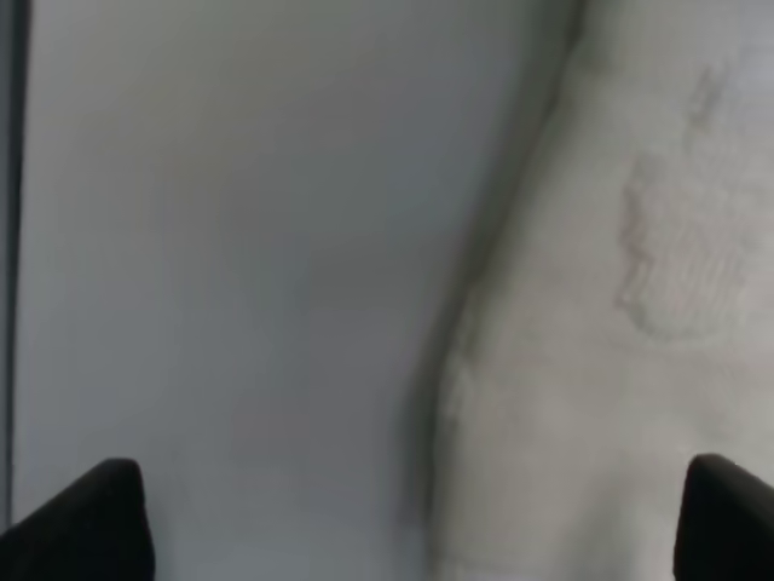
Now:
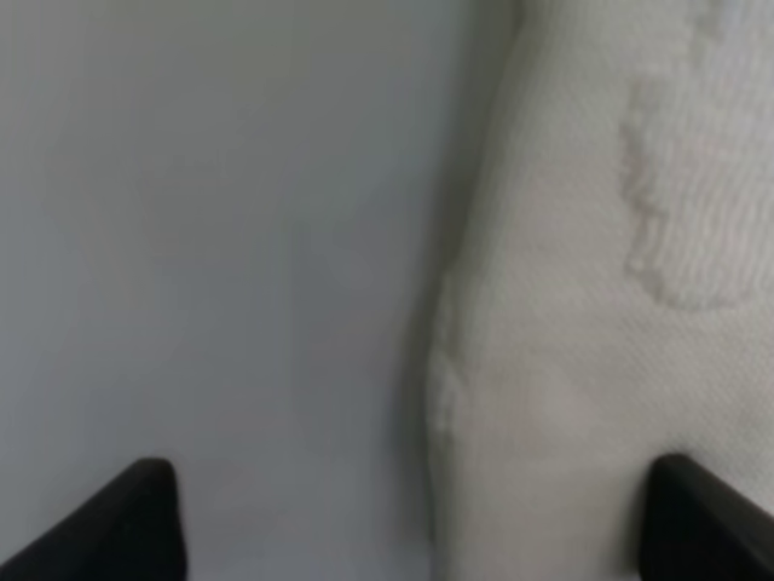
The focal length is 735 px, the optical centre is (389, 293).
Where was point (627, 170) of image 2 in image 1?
[625, 223]
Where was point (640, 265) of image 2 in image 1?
[628, 299]
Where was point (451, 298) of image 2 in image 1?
[476, 309]
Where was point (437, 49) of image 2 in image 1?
[486, 113]
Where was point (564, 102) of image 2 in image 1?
[582, 166]
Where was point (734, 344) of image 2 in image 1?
[698, 369]
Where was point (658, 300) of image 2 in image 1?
[640, 328]
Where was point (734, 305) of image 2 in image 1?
[701, 338]
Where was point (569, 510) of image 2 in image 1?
[552, 491]
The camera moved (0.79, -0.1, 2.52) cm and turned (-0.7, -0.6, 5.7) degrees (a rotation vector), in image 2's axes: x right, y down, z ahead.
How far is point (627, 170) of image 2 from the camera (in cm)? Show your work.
Match in image 1: (625, 223)
Lens distortion: small
With the camera's turn undone = (625, 223) rotated by (0.7, 0.6, -5.7) degrees = (625, 190)
Parallax in y = 190 - 170 = 20 px
Pixels from centre = 190 - 293 = -103 px
Depth = (focal length · move down - pixels from centre · move ahead) / parallax = (735 · (-0.1) - (-103) · 2.52) / 20 = (-73.5 - (-259.56)) / 20 = 186.06 / 20 = 9.3 cm
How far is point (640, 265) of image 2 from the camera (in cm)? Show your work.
Match in image 1: (628, 299)
Lens distortion: small
With the camera's turn undone = (628, 299) rotated by (0.7, 0.6, -5.7) degrees = (636, 266)
Parallax in x = 636 - 640 = -4 px, too small to triangulate
Depth ≈ 9.9 cm
